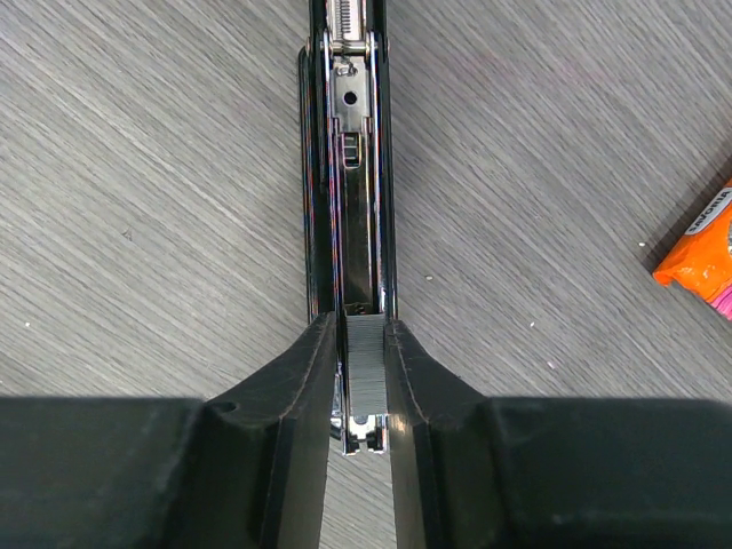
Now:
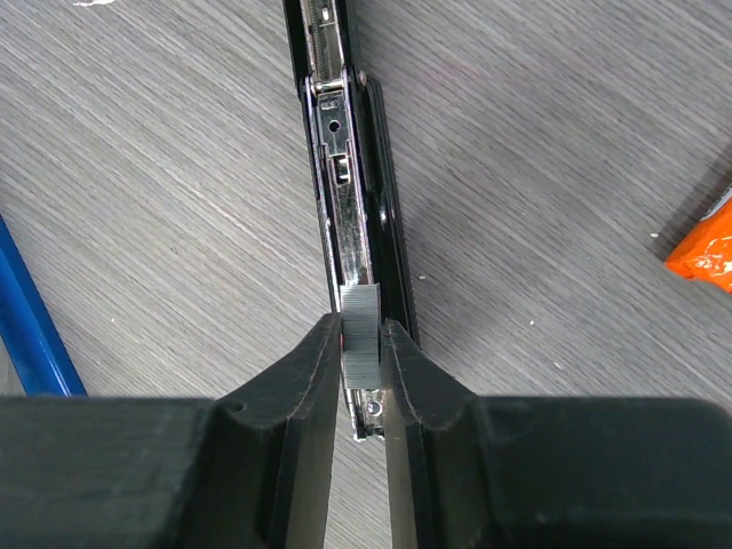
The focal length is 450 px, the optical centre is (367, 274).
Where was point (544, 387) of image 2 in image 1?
[538, 387]
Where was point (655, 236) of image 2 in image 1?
[642, 245]
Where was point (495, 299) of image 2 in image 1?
[501, 301]
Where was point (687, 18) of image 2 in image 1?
[689, 48]
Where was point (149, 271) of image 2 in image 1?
[88, 261]
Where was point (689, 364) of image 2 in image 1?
[654, 359]
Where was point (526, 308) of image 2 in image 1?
[529, 310]
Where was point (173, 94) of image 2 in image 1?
[138, 32]
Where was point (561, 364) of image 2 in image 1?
[553, 363]
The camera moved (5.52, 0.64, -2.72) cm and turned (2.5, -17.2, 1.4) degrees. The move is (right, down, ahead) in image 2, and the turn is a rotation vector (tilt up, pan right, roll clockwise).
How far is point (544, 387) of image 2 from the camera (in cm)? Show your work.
Match in image 1: (538, 387)
Lens distortion: small
Without the rotation = (538, 387) rotated by (-2.5, 17.2, -1.4) degrees = (726, 425)
Disparity in x = 726 - 544 = 182 px
Pixels from centre = 726 - 367 = 359 px
Depth = (focal length × move right - pixels from centre × move ahead) / disparity = (450 × 5.52 - 359 × (-2.72)) / 182 = (2484 - (-976.48)) / 182 = 3460.48 / 182 = 19.0 cm
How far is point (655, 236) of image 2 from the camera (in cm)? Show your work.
Match in image 1: (642, 245)
Lens distortion: small
Without the rotation = (642, 245) rotated by (-2.5, 17.2, -1.4) degrees = (876, 249)
Disparity in x = 876 - 655 = 221 px
Pixels from centre = 876 - 367 = 509 px
Depth = (focal length × move right - pixels from centre × move ahead) / disparity = (450 × 5.52 - 509 × (-2.72)) / 221 = (2484 - (-1384.48)) / 221 = 3868.48 / 221 = 17.5 cm
